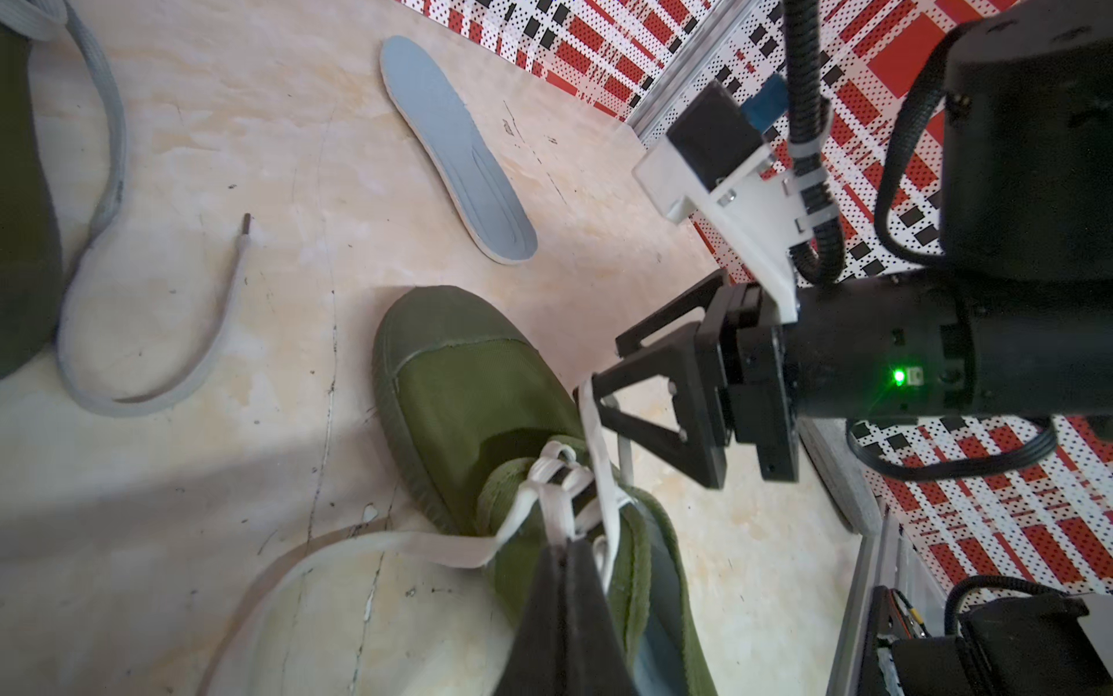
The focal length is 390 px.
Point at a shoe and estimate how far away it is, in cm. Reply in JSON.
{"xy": [473, 402], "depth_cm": 18.4}
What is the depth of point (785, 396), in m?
0.152
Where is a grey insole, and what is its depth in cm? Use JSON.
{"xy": [423, 95], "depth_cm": 34.0}
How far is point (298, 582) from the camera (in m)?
0.145
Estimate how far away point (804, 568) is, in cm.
36.6
